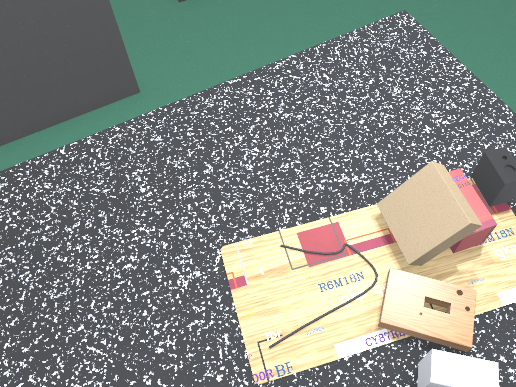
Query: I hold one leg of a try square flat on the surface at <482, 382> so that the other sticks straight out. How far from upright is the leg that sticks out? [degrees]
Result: Approx. 0 degrees.
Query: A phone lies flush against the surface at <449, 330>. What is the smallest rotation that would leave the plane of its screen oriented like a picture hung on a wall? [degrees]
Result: Approx. 90 degrees.
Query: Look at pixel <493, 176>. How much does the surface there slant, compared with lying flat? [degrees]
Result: Approx. 89 degrees.
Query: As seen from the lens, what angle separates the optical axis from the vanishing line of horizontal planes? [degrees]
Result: Approx. 59 degrees.
